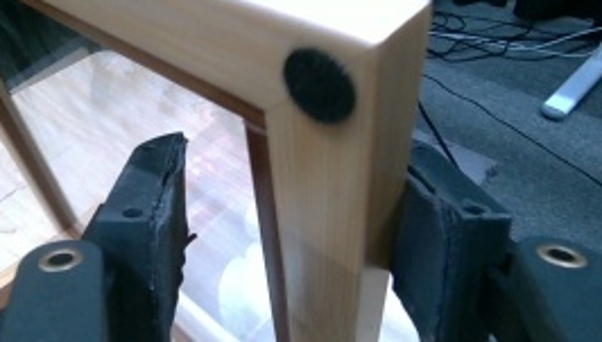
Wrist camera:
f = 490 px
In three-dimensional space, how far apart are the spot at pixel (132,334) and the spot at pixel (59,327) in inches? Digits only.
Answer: 0.9
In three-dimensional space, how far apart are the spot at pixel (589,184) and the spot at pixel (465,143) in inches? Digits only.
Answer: 12.3
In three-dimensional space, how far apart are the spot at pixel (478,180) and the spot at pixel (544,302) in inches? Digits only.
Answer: 54.5
